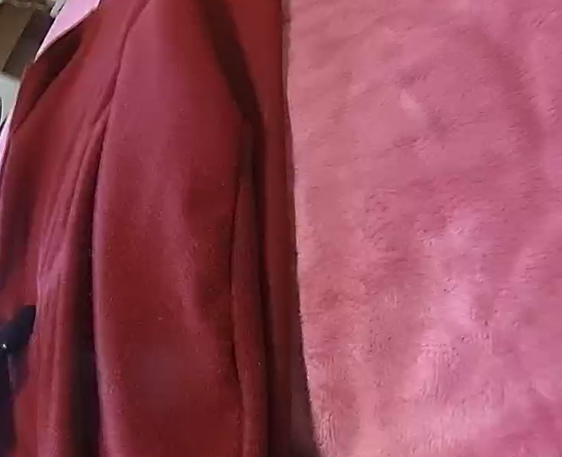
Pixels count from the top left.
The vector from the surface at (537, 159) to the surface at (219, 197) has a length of 3.9 inches.
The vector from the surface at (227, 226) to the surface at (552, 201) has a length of 3.8 inches.
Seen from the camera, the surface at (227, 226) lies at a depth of 6.0 inches.
